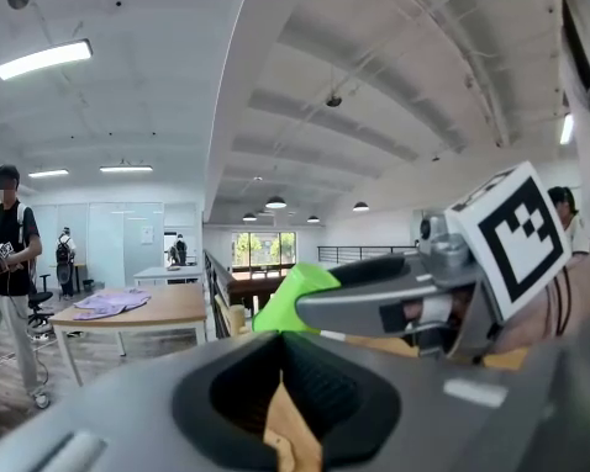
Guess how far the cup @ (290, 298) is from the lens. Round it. 15 cm
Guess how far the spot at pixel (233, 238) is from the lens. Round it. 620 cm
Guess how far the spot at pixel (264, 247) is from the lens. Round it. 633 cm
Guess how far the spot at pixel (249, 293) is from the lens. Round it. 80 cm
